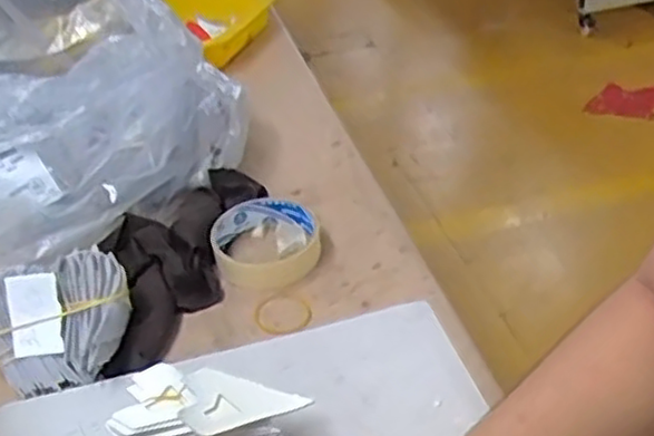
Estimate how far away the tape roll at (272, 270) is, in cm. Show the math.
Endpoints: (211, 244), (321, 244)
True size ≈ 8.6 cm
Apparent size = 321 - 211 = 110 px
Focal length ≈ 780 px
Distance from the camera = focal length × true size / apparent size = 780 × 8.6 / 110 = 61.0 cm
